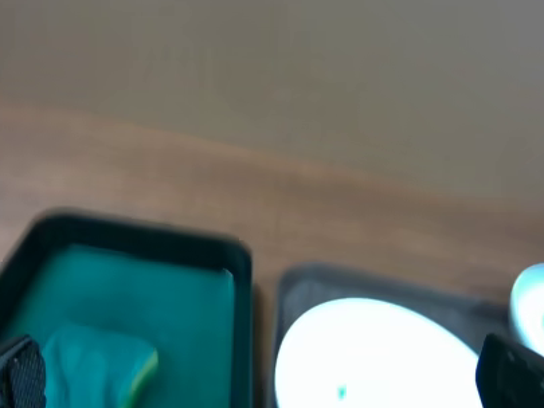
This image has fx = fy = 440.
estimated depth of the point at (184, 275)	39.4 centimeters.
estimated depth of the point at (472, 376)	35.7 centimeters.
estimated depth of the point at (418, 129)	61.8 centimeters.
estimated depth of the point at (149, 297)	36.4 centimeters.
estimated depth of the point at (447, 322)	42.7 centimeters.
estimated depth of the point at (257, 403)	30.9 centimeters.
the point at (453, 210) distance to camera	62.9 centimeters.
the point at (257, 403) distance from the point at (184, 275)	13.3 centimeters.
